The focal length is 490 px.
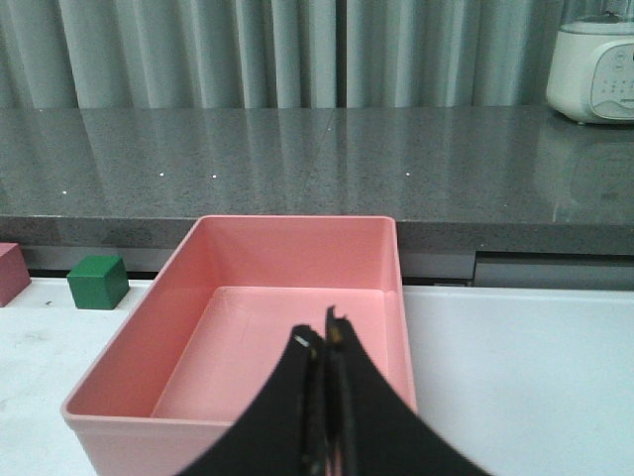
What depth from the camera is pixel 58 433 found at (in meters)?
0.44

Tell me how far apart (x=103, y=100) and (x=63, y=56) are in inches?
6.08

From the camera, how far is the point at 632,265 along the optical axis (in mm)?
600

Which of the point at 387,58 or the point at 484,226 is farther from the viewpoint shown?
the point at 387,58

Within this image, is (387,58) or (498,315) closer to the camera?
(498,315)

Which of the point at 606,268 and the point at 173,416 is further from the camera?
the point at 606,268

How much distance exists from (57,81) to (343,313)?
3.548ft

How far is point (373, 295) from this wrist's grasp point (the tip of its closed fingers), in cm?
50.6

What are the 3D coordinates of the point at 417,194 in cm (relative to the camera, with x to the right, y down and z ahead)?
(14.3, -4.3, 67.1)

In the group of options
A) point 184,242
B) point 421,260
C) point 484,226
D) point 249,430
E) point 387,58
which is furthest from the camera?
point 387,58

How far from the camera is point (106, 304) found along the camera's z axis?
0.61 metres

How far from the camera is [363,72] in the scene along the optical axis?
1148mm

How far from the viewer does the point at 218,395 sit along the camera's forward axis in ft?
1.54

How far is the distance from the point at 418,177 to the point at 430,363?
317mm

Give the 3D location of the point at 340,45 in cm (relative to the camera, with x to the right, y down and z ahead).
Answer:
(6.2, -42.2, 114.1)

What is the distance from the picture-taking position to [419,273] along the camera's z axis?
64.3 cm

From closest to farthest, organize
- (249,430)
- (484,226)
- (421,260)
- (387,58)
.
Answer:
(249,430), (484,226), (421,260), (387,58)

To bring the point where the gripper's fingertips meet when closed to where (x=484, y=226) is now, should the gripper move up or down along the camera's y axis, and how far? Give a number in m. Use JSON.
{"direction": "up", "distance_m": 0.032}

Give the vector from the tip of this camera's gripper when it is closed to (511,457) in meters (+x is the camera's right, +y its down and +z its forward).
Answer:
(0.160, 0.158, 0.288)

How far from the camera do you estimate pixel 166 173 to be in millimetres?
787

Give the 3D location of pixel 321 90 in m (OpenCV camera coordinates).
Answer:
(0.019, -0.327, 1.178)

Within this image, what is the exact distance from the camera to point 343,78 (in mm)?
1172

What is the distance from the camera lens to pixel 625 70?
0.87m

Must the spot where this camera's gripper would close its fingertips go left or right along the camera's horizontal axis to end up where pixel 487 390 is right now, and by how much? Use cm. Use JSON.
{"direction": "right", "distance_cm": 16.4}

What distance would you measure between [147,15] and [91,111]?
0.27m

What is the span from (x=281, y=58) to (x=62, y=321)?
793 millimetres

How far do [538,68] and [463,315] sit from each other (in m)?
0.80
